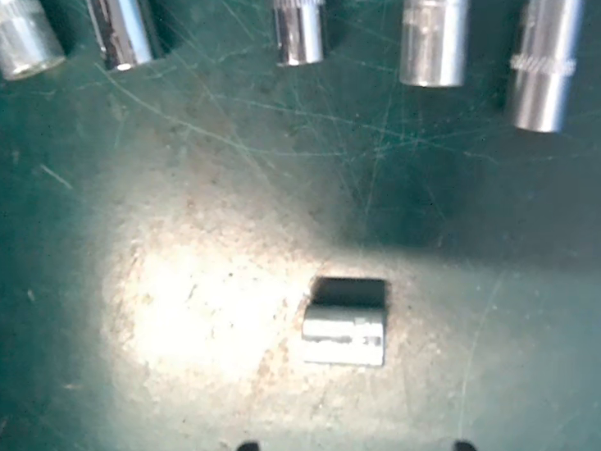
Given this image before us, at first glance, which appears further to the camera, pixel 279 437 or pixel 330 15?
pixel 279 437

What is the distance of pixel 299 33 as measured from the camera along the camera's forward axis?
0.361ft

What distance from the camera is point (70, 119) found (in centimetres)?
13.2

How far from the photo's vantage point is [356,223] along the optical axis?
0.13m

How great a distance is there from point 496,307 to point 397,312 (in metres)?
0.02

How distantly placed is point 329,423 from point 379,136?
71mm

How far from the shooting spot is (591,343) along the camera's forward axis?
13.2 cm

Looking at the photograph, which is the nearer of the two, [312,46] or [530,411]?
[312,46]

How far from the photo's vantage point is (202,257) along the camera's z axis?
0.14 m

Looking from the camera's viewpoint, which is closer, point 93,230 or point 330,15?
point 330,15

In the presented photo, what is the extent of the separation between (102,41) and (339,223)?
0.06 m

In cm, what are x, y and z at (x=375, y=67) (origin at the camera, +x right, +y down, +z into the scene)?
(1.7, -3.3, 12.0)

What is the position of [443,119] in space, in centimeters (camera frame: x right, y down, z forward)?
(3.3, -2.3, 12.1)

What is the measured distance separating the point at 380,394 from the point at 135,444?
0.220 ft

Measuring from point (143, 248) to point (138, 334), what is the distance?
22 millimetres

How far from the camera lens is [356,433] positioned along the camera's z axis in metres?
0.15

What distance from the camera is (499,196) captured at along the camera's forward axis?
12.5 centimetres

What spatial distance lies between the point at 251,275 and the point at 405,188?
0.04 meters

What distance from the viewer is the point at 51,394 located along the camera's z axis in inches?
6.07

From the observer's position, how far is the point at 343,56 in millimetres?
120

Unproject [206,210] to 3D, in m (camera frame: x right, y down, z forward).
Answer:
(-0.022, -0.004, 0.134)
